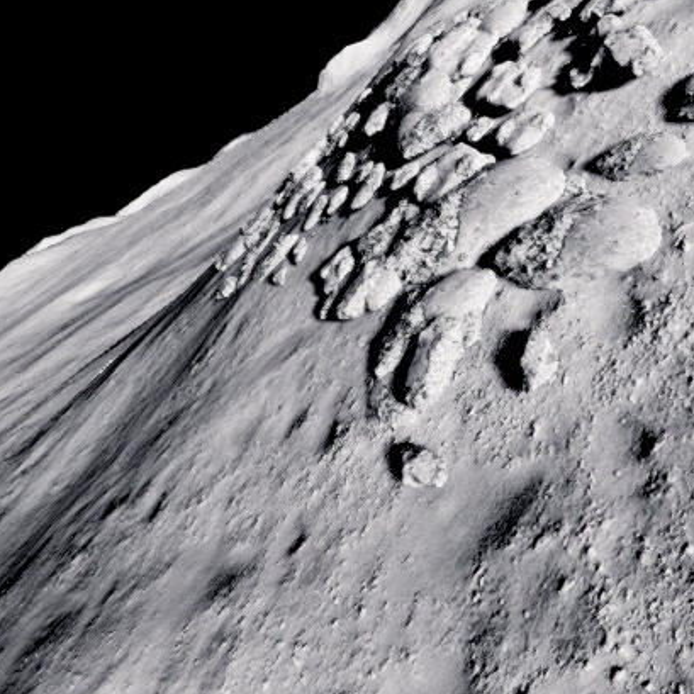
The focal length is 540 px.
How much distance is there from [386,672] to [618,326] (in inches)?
150

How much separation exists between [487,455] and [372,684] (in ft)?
7.39

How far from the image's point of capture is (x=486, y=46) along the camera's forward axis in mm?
10048

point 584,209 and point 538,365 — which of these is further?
point 584,209

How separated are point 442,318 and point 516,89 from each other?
15.1 feet

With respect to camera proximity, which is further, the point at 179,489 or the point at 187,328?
the point at 187,328

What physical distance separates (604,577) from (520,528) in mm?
869

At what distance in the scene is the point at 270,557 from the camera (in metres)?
6.90

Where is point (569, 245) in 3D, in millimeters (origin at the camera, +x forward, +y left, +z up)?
(5896, -2542, 1169)

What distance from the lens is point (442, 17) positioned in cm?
2185

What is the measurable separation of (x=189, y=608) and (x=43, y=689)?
2.84 metres

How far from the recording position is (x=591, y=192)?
6221mm

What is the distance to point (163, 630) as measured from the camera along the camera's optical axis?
7300 millimetres

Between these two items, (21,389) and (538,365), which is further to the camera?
(21,389)

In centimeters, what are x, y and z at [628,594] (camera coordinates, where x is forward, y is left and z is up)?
(376, -201, -175)

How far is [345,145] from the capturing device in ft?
51.6

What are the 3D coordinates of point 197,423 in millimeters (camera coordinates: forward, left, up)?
(11038, 2845, -1446)

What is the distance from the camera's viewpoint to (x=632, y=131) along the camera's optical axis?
21.3 feet

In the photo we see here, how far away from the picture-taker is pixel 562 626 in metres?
3.96

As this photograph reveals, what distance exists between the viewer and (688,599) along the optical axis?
3.48 m

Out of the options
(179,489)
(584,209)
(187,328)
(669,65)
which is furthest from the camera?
(187,328)

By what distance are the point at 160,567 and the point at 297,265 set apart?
6.52 m

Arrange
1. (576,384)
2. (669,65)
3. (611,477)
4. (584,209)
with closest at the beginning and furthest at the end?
(611,477) → (576,384) → (584,209) → (669,65)
